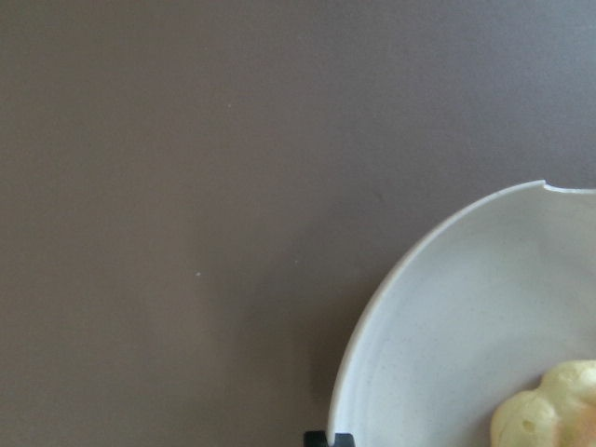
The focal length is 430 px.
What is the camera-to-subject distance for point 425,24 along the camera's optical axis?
193mm

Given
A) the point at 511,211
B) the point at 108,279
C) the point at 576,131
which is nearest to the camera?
the point at 108,279

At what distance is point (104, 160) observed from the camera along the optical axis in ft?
0.515

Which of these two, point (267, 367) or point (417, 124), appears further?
point (417, 124)

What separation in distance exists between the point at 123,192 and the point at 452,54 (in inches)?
6.02

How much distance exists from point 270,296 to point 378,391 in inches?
2.19

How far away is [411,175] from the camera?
18.7 cm

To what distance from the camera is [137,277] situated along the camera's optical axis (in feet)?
0.516

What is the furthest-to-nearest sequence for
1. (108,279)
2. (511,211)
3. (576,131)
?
(576,131) → (511,211) → (108,279)

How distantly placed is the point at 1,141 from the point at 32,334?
2.66 inches

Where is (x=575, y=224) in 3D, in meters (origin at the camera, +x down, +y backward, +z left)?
(0.000, -0.183, -0.117)

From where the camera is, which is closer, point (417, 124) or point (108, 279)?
point (108, 279)

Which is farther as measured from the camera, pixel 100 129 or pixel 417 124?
pixel 417 124

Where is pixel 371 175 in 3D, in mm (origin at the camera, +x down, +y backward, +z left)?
(-21, -182, -30)

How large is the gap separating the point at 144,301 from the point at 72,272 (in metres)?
0.027

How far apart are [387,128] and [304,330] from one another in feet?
0.299

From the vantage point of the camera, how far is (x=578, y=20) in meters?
0.215

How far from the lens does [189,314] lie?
0.529 feet

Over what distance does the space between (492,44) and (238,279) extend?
6.24 inches

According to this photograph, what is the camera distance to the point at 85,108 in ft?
0.513

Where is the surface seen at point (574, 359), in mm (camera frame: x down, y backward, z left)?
(58, -187, -119)

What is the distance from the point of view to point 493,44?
7.93 inches

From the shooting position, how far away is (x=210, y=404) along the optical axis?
0.529 ft
